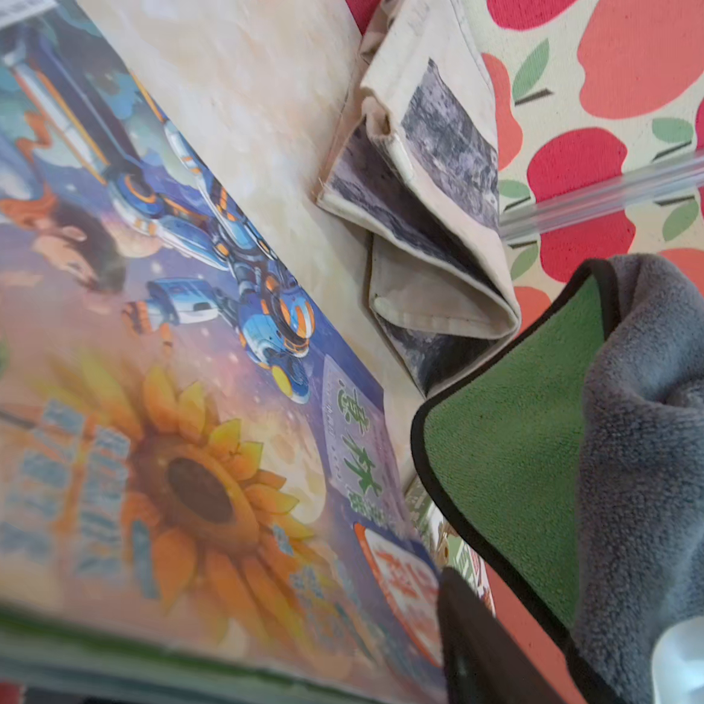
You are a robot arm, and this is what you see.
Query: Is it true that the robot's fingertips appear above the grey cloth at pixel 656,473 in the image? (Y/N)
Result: N
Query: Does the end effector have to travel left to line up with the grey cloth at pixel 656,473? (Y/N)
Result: N
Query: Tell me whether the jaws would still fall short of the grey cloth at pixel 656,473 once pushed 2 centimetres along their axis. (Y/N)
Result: Y
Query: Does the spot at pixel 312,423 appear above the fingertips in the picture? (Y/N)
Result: Y
